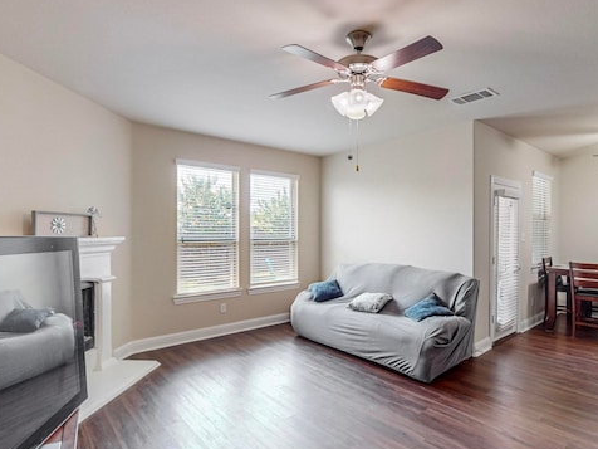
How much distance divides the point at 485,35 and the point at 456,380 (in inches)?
114

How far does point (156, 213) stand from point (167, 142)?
867 mm

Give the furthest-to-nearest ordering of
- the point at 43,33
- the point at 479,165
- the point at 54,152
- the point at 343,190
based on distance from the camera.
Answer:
1. the point at 343,190
2. the point at 479,165
3. the point at 54,152
4. the point at 43,33

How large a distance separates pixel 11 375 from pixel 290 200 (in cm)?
447

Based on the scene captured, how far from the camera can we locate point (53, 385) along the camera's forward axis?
1.44 m

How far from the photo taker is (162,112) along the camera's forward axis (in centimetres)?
376

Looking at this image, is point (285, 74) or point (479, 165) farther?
point (479, 165)

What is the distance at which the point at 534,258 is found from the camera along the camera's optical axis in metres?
5.00

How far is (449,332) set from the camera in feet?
10.5

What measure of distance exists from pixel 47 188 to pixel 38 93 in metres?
0.74

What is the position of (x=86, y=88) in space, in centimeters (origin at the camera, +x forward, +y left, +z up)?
(321, 185, 119)

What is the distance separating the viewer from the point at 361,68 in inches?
87.4

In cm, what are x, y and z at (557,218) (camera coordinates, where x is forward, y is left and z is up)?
(562, -446, 10)

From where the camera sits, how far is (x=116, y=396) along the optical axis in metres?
3.04

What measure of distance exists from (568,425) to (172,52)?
3902 mm

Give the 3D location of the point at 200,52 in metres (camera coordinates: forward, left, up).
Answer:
(2.49, 0.68, 1.20)

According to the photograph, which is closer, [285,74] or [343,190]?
[285,74]

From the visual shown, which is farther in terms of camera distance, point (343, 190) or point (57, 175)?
point (343, 190)

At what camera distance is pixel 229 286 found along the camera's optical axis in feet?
15.9

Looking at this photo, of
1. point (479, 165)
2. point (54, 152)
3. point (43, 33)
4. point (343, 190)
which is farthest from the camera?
point (343, 190)

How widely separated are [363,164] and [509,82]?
2434mm

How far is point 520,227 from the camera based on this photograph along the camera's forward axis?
4.56 m

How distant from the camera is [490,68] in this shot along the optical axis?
2.58m
